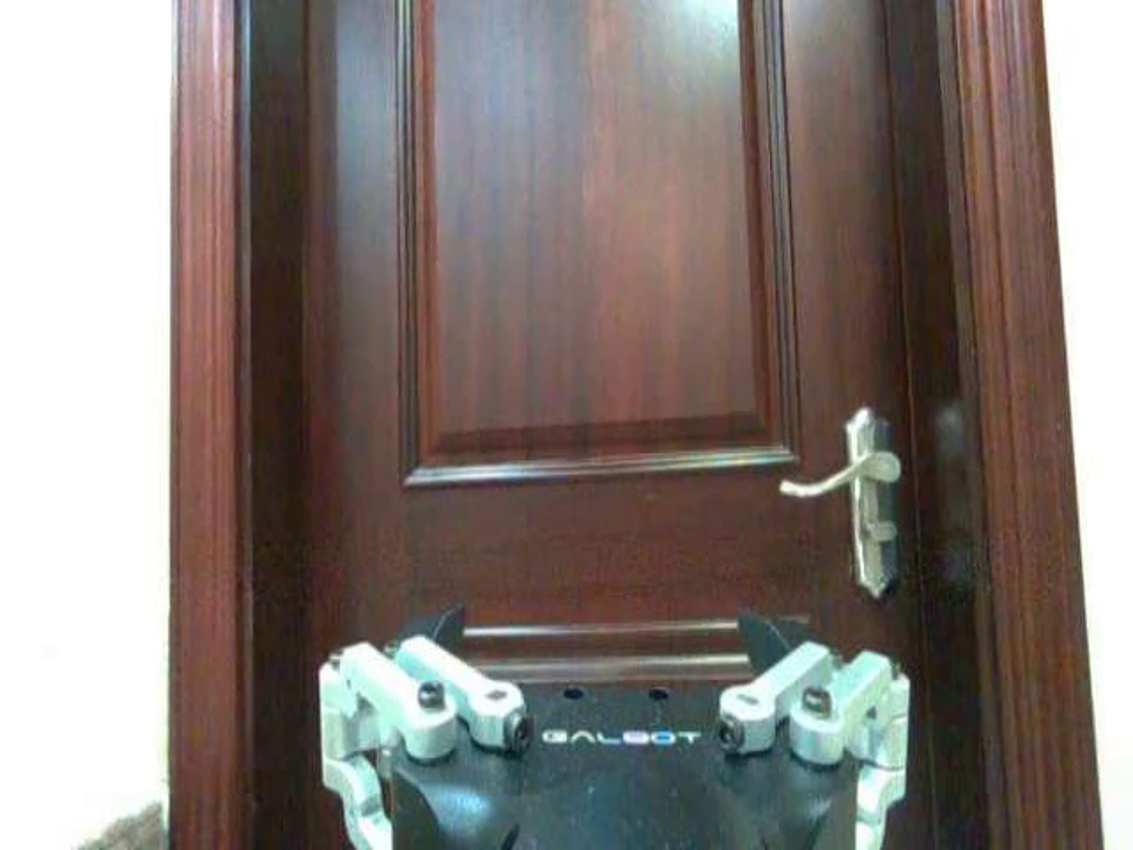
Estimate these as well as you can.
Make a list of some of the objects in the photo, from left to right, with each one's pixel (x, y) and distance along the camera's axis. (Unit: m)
1. brown wooden door: [588, 282]; 0.661 m
2. silver door handle: [871, 471]; 0.578 m

